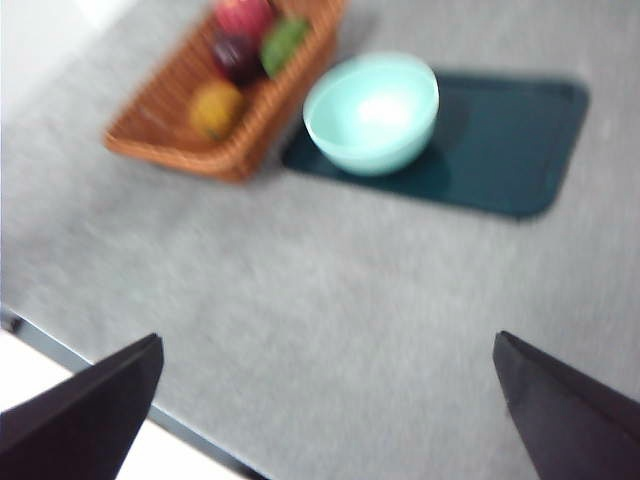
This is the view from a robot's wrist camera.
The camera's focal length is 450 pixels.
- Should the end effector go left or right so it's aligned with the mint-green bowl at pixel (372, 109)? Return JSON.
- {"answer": "right"}
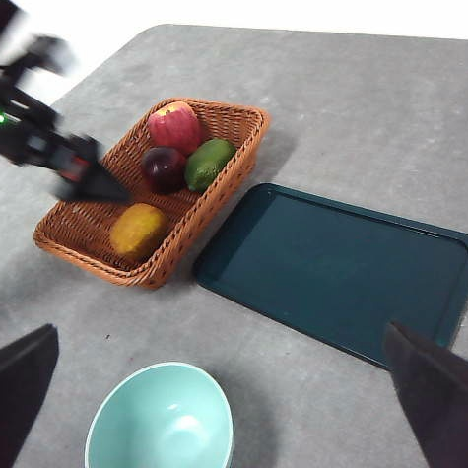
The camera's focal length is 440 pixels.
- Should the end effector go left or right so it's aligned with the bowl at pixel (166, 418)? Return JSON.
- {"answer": "left"}
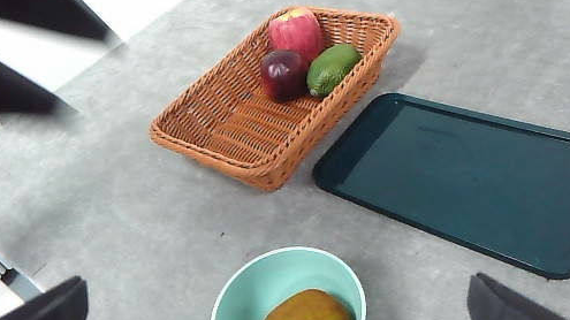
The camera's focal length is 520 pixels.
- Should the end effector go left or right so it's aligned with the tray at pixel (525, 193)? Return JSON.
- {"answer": "right"}
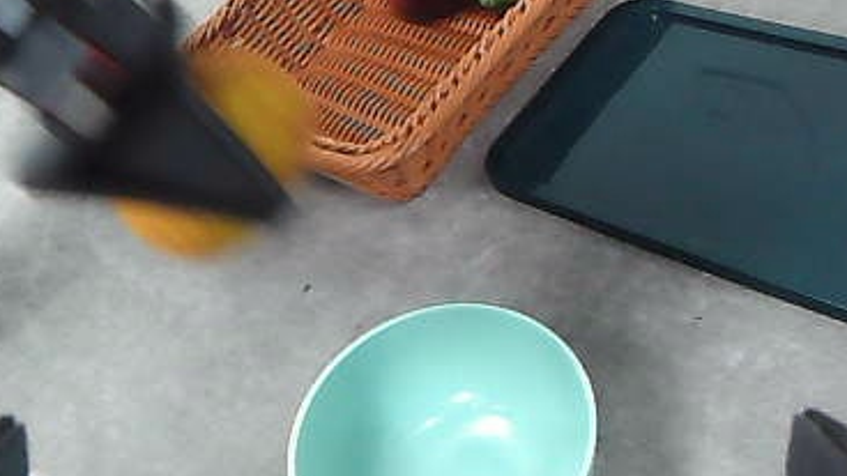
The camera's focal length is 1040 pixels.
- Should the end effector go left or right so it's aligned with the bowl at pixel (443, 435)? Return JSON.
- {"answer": "right"}
